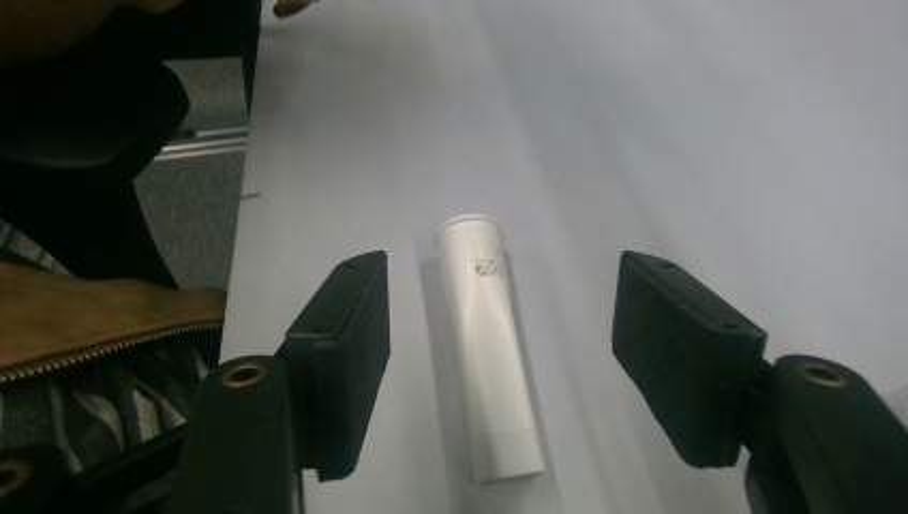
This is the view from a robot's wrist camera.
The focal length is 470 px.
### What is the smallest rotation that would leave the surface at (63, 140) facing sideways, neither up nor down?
82 deg.

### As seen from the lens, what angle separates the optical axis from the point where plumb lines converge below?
33 deg.

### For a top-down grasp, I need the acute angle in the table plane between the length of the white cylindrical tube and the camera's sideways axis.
82 deg.

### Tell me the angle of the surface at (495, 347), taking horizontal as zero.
6 deg.

